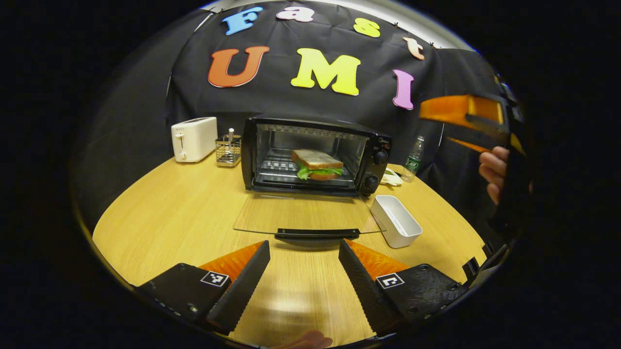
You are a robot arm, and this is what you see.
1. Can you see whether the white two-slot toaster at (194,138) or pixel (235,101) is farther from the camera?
Pixel (235,101) is more distant.
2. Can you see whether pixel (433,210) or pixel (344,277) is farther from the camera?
Pixel (433,210) is more distant.
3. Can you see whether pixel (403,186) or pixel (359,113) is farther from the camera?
Pixel (359,113) is more distant.
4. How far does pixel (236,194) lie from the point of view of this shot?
That's 31.6 cm.
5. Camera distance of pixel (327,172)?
I'd say 34.1 cm.
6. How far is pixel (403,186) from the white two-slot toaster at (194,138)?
The distance is about 72.1 cm.
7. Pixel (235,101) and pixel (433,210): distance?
Close to 88.4 cm.
